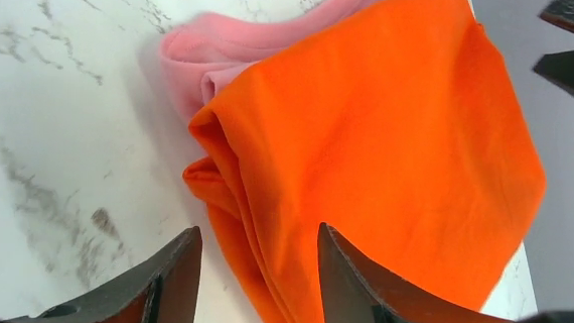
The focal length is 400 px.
Question: What distance is the orange cloth located at column 381, row 130 from the camera at?
(a) 21.2 centimetres
(b) 13.7 centimetres
Answer: a

Question: Looking at the image, is the orange cloth located at column 381, row 130 situated on the gripper's left or right?
(a) right
(b) left
Answer: a

